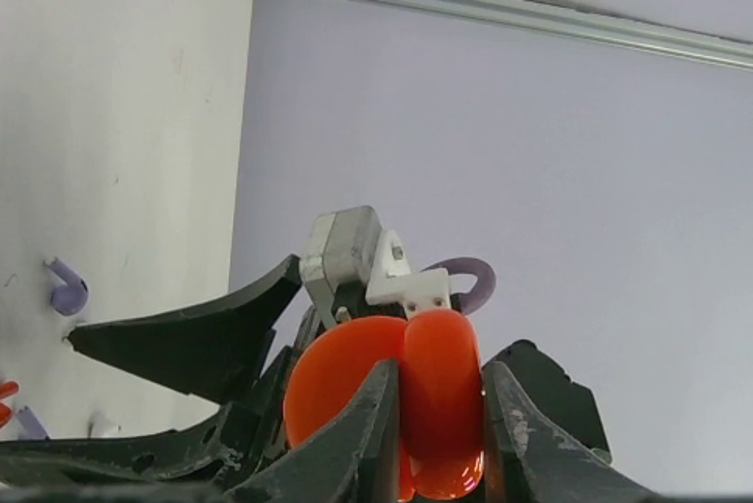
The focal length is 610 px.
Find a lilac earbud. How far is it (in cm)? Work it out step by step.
Pixel: (70, 296)
Opposite edges: (65, 263), (71, 314)
Size in pixels = √((71 − 65)² + (314 − 263)²) = 51 px
Actual size ≈ 2.6 cm
Depth = focal length × actual size ÷ size in pixels = 610 × 2.6 ÷ 51 = 31.1 cm
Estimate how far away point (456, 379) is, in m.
0.140
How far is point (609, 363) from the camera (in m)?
0.925
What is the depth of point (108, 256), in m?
0.362
